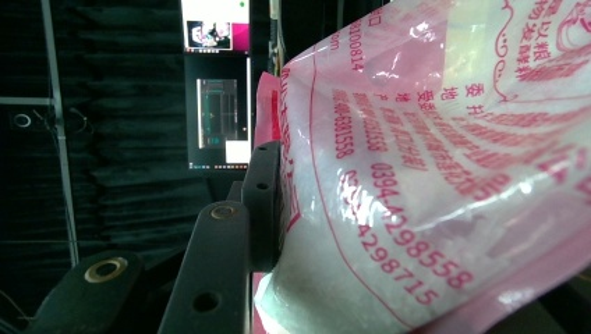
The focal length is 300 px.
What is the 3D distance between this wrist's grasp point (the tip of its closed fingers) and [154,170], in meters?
2.562

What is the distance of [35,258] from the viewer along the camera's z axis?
2.454m

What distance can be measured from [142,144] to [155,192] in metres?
0.400

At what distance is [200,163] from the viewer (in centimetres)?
207.0

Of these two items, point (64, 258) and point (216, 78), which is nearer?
point (216, 78)

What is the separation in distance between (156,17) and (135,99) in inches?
24.95

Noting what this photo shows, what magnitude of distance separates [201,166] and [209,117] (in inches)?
13.29

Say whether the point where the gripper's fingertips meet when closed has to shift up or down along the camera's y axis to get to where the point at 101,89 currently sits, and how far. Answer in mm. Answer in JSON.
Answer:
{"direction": "up", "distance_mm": 596}

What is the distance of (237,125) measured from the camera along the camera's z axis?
204.1 centimetres

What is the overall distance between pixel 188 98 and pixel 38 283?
2.071 m

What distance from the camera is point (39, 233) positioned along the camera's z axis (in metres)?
2.422

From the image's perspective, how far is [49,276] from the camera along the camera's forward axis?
8.170 ft

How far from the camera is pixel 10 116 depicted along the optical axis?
7.389ft

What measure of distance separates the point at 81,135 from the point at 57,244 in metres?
0.927

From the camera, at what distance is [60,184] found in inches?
93.40

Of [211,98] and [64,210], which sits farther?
[64,210]

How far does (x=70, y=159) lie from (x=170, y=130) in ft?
2.677

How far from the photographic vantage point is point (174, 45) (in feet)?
7.498

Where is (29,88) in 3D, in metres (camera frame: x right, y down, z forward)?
(-1.977, -0.589, 2.234)

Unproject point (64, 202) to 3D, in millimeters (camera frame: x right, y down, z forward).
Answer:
(-1845, 282, 2398)

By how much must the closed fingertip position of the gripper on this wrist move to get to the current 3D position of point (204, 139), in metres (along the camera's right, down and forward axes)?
(-0.629, -0.188, 1.936)

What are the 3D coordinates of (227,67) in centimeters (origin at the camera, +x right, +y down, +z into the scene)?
(-44.9, -66.2, 200.0)

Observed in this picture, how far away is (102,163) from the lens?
237.4 cm
